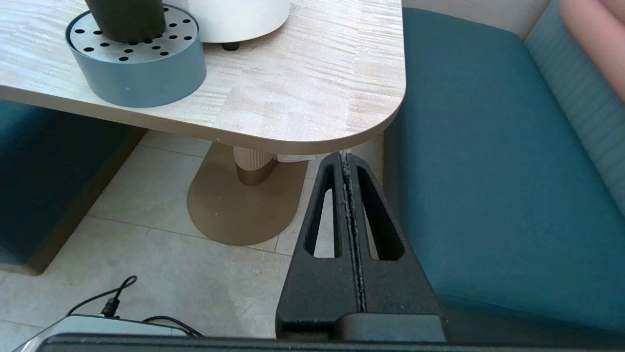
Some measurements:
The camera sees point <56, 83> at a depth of 312 mm.
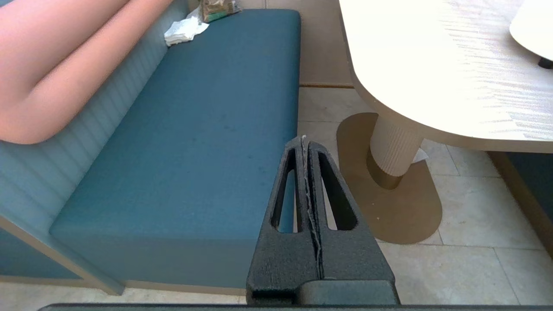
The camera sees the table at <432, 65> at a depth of 448 mm.
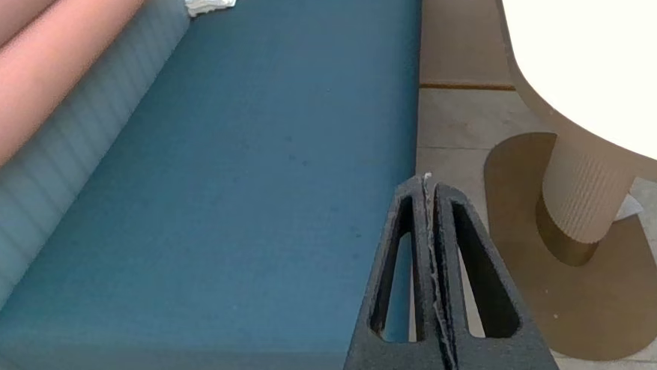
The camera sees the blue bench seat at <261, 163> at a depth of 785 mm.
